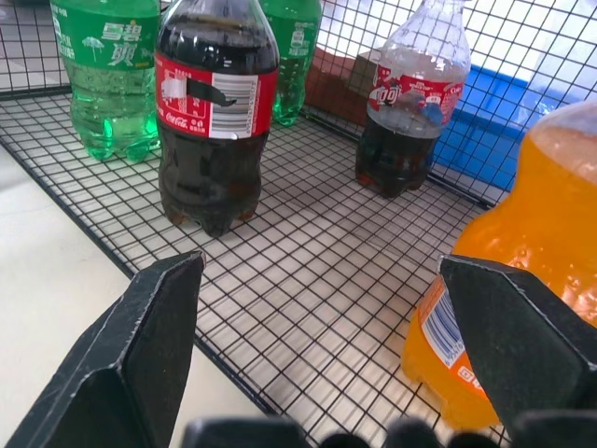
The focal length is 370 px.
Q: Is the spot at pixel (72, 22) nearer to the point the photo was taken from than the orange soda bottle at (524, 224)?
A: Nope.
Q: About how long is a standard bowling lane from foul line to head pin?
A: About 18 metres (60 feet)
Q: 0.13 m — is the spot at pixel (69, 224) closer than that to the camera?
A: Nope.
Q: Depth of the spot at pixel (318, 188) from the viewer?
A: ~0.315 m.
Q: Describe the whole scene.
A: Two dark gripper fingers reach in from the bottom of the view toward a black wire mesh holding plastic drink bottles. There are green bottles and a dark cola bottle on the left, a partly empty cola bottle farther back, and an orange bottle on the right. A pale surface lies at the lower left, and something blue is visible behind the mesh at the back.
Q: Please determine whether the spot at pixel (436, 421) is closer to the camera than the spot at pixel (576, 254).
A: Nope.
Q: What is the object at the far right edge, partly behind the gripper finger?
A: A bottle of orange drink
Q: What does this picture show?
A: A close-up view from a gripper facing several plastic soda bottles standing on a black wire grid.
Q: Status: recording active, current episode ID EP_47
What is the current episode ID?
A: EP_47
